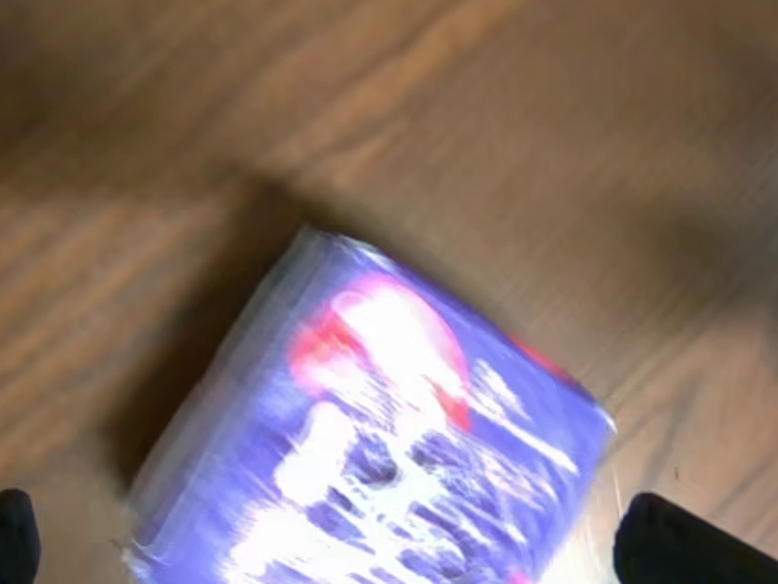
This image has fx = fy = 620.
Along the gripper's pointing direction, how far is the fingertip plane from the blue cookie pack? Answer in cm.
7.2 centimeters
The gripper needs to line up with the blue cookie pack; what side-to-side move does that take? Answer in cm.
1.3 centimeters right
